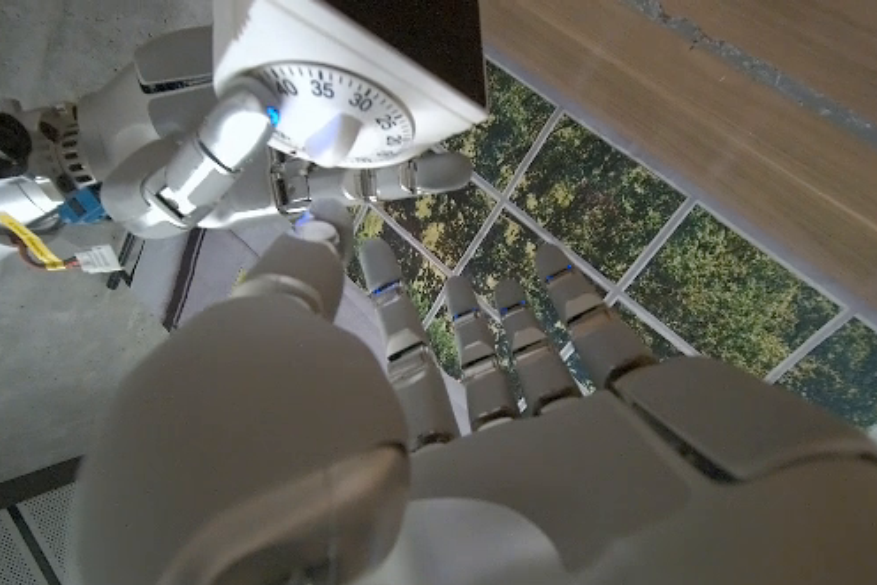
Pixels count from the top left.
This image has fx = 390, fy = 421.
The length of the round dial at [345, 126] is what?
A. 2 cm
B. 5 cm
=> B. 5 cm
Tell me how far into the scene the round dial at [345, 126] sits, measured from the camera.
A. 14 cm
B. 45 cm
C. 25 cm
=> A. 14 cm
